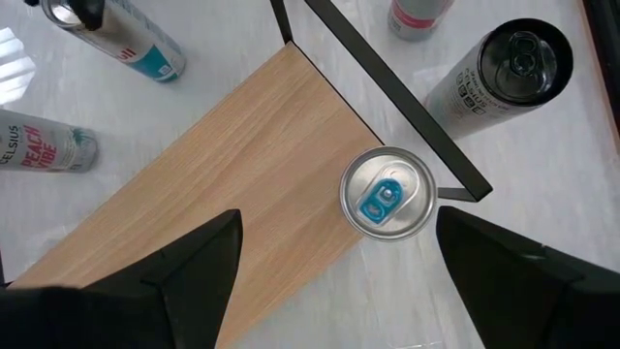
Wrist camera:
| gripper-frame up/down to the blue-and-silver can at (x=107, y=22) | 8.3 centimetres up |
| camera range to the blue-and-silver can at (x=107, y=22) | 25.1 centimetres |
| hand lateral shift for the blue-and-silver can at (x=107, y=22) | 17.4 centimetres to the left |
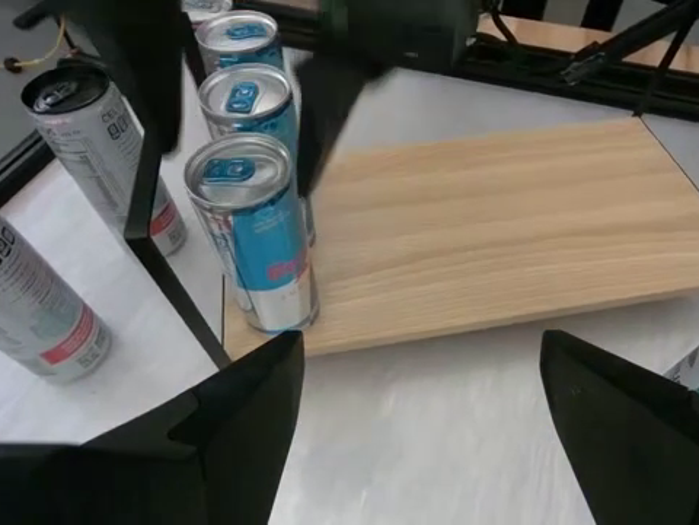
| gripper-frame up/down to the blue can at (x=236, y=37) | 9.1 centimetres up |
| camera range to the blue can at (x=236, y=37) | 29.6 centimetres |
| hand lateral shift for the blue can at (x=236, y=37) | 9.9 centimetres to the left |
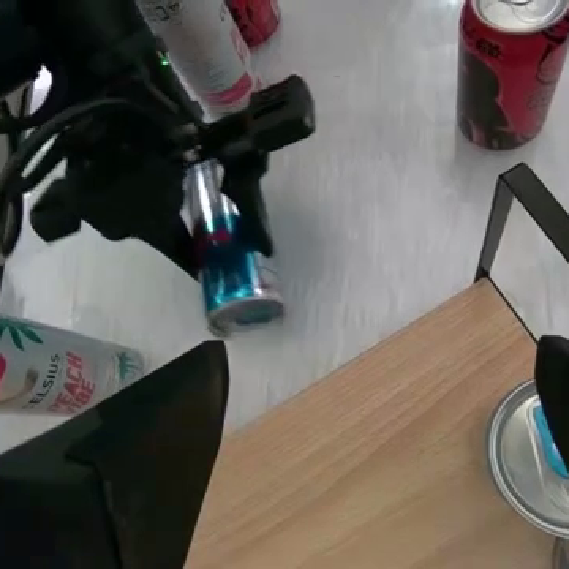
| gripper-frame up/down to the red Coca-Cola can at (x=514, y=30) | 8.8 centimetres up |
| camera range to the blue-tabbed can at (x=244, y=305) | 32.1 centimetres |
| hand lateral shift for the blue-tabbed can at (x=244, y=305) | 6.6 centimetres to the left |
